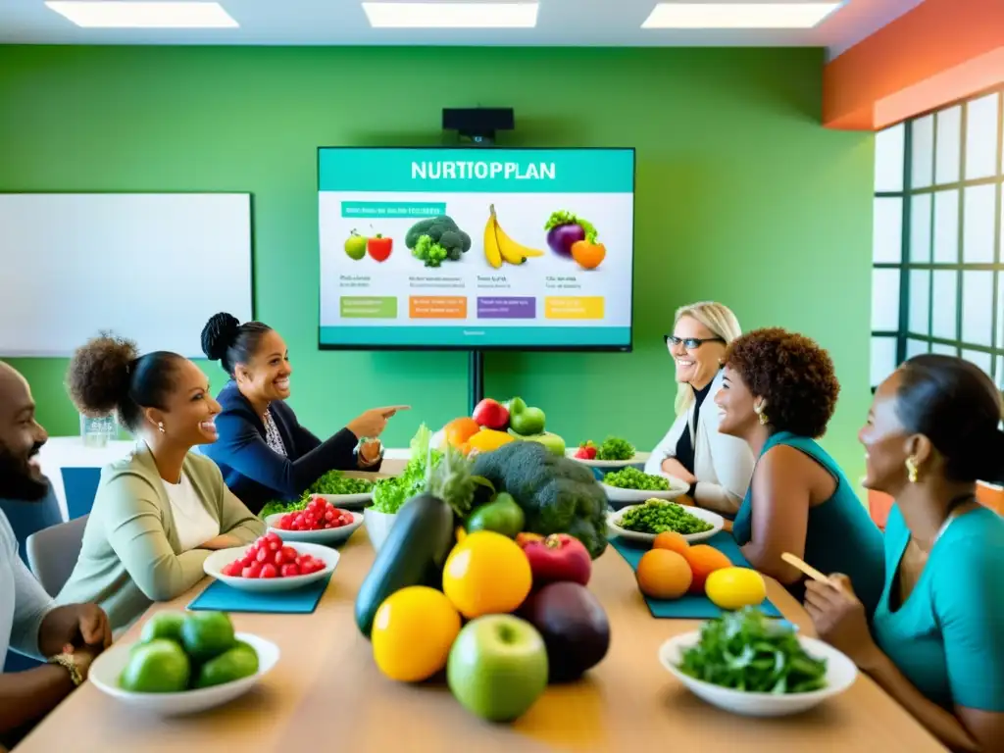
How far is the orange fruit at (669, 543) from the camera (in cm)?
172.9
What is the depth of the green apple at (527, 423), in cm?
282.0
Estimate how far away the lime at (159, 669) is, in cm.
114.2
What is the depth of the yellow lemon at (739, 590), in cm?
154.7
